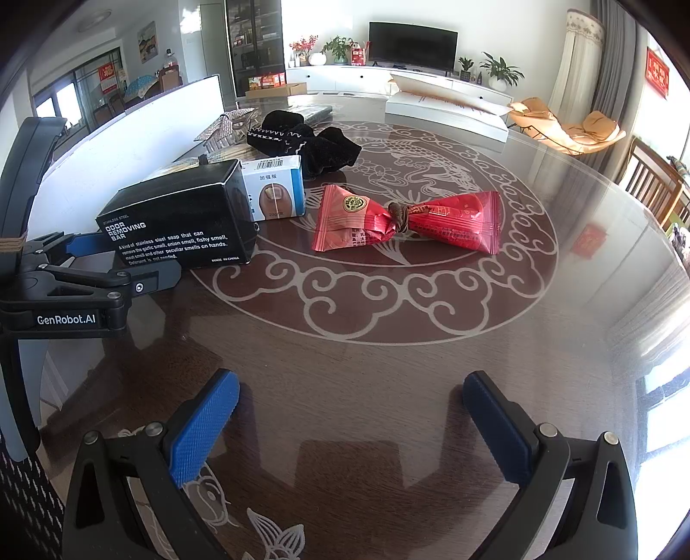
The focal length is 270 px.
Prompt: Depth estimate for the white book located at (448,112), please. [cm] A rough figure will do.
Response: 33 centimetres

Prompt: How distant is the spot at (210,141) from the spot at (179,365)? [cm] A rough figure will do.
Response: 22 centimetres

Prompt: Can you see whether the black box located at (181,220) or the spot at (419,460) is farther from the camera?
Response: the black box located at (181,220)

Prompt: How far off is the spot at (179,365) from whoever took this picture? [cm] A rough figure will do.
Response: 12 centimetres

Prompt: Find the distance between the white book located at (448,112) and the spot at (450,309). [cm] A rough figure will do.
Response: 37 centimetres

Prompt: Which one's nearer, the spot at (210,141) or the spot at (207,498)?
Response: the spot at (207,498)

